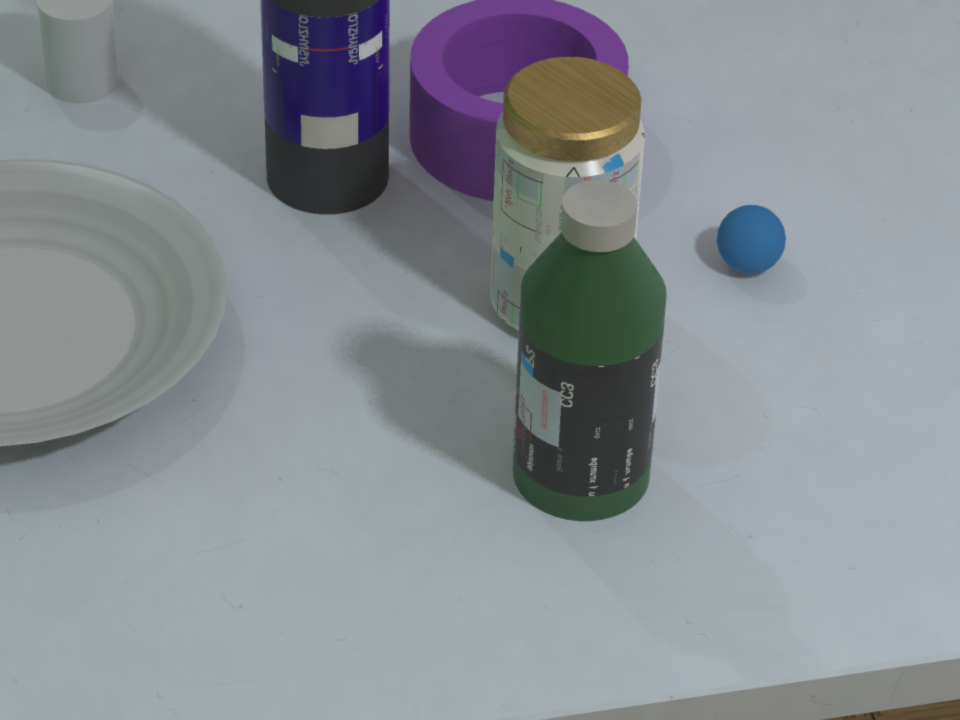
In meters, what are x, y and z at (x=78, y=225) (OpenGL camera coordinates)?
(-0.190, 0.064, -1.306)

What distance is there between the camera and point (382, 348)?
1.261 m

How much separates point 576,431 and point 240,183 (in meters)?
0.281

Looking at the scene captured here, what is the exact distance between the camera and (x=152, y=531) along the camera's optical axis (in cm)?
117.1

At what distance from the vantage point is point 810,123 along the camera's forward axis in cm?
139.7

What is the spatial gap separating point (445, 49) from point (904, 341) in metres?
0.271

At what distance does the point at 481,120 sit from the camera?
1.313 meters

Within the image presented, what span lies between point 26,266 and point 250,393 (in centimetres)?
13.6

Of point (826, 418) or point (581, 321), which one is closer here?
point (581, 321)

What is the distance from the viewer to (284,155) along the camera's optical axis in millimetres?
1317

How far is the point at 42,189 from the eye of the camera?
4.309 ft

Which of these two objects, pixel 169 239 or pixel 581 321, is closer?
pixel 581 321

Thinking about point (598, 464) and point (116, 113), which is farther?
point (116, 113)

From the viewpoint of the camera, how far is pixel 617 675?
1.117 metres

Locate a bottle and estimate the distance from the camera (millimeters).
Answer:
[588, 361], 1120 millimeters

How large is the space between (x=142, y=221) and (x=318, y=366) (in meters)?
0.119

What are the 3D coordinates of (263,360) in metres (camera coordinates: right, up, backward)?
(-0.098, 0.000, -1.253)

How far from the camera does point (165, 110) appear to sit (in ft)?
4.564
